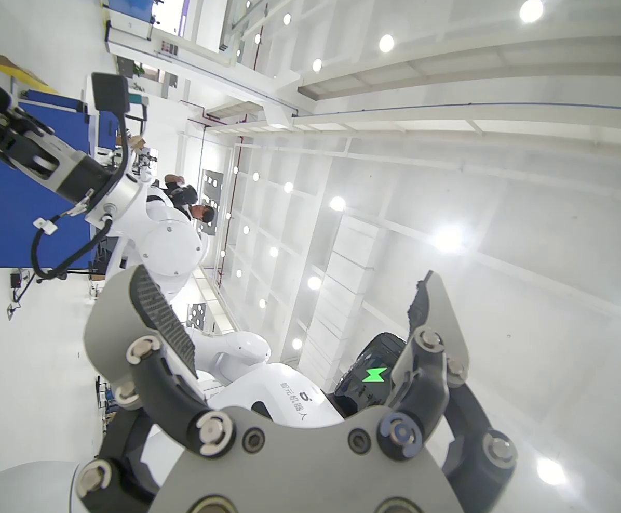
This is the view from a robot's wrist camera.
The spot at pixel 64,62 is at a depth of 2.9m.
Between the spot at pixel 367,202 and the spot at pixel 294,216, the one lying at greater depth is the spot at pixel 294,216.
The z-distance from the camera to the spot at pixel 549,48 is 2.7m.
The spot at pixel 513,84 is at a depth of 3.4m.
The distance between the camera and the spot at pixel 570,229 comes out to 3.3m.
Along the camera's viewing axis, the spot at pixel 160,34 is 4.8m out.
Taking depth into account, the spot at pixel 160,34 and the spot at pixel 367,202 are 5.5m apart.
